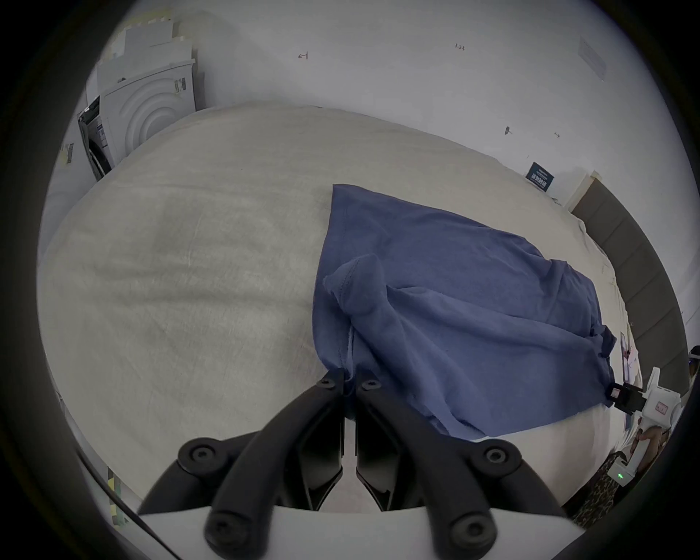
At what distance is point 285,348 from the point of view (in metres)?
0.153

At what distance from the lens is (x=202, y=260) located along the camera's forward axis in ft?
0.599

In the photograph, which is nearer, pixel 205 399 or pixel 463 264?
pixel 205 399

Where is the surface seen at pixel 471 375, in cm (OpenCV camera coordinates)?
(11.6, 9.2, 16.4)

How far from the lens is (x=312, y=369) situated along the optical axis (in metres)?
0.148

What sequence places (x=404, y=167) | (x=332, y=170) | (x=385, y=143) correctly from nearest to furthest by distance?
(x=332, y=170), (x=404, y=167), (x=385, y=143)

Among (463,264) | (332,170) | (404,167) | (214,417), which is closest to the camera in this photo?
(214,417)

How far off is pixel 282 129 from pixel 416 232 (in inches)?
17.34

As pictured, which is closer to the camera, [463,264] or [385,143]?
[463,264]

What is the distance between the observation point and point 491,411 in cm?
14.6

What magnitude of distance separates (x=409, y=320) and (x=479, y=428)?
0.431 feet

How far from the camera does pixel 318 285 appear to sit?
7.26 inches

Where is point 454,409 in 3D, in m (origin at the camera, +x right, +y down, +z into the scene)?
(0.092, 0.114, 0.145)

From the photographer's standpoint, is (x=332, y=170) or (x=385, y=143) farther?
(x=385, y=143)

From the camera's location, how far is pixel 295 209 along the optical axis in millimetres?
240

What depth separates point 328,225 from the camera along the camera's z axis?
0.233 meters

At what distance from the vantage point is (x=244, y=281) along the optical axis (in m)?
0.178

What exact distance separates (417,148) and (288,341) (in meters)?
0.566

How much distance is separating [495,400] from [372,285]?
0.178 metres

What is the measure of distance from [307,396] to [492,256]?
294mm

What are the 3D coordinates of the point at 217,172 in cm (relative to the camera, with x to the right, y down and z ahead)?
(-22.6, -18.3, 27.2)

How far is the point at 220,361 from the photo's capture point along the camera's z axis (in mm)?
136

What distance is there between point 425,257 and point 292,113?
704mm
